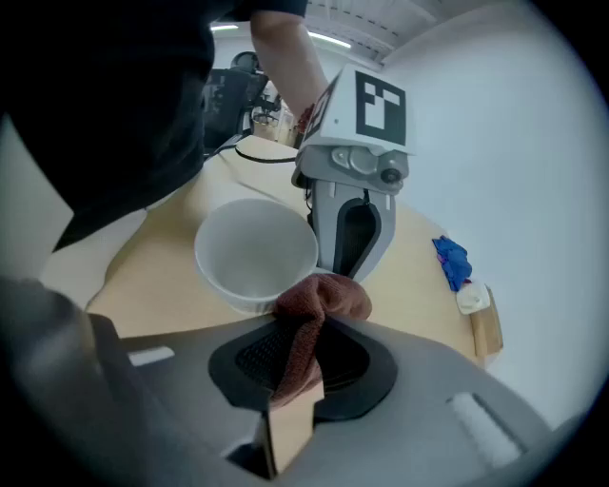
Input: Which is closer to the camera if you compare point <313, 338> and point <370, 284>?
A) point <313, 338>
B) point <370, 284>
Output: A) point <313, 338>
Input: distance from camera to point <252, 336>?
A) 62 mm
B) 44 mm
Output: A) 62 mm
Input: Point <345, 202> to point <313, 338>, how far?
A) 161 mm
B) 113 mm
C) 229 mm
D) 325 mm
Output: B) 113 mm
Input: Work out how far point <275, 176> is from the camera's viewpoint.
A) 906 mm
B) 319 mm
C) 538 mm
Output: B) 319 mm
